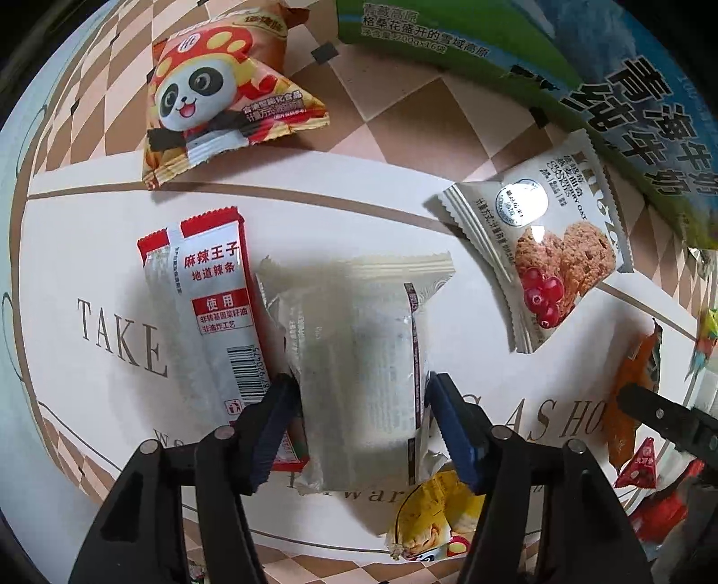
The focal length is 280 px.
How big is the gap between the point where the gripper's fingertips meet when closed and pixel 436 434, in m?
0.056

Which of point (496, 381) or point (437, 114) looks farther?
point (496, 381)

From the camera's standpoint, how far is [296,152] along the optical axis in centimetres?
12.1

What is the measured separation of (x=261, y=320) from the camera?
0.133 meters

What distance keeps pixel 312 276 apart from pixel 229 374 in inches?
2.88

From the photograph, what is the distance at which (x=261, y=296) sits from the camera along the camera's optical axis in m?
0.118

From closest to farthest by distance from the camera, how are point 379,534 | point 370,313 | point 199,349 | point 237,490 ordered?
point 237,490 < point 370,313 < point 199,349 < point 379,534

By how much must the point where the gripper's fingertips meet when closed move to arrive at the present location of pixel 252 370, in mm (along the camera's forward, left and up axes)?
(2, 55, 2)

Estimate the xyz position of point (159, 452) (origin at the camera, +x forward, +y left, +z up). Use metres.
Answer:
(0.064, 0.066, -0.048)

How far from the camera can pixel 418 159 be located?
0.401 feet

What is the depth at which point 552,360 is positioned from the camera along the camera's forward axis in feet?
0.470

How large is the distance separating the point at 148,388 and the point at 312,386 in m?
0.134

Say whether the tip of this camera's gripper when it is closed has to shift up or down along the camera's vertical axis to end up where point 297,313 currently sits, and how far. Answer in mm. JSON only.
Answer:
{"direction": "up", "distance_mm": 33}

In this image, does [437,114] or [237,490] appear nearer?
[237,490]

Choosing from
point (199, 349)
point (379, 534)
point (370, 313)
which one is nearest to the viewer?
point (370, 313)

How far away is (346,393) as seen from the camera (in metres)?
0.107

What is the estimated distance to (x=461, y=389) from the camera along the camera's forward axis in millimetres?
145

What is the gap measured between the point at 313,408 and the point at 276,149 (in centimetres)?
12.5

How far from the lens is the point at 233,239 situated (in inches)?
4.77

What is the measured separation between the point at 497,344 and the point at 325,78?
0.584 ft

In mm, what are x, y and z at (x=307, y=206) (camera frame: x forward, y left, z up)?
(125, 25, 49)

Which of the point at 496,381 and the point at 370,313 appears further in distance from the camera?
the point at 496,381

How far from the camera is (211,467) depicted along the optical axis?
0.060m

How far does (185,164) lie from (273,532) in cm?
26.8

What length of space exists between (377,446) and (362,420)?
0.016 meters

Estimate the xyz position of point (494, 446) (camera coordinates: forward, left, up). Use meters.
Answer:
(0.073, -0.044, -0.045)

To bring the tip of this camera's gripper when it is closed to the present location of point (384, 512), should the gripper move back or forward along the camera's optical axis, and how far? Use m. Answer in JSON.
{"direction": "forward", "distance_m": 0.029}
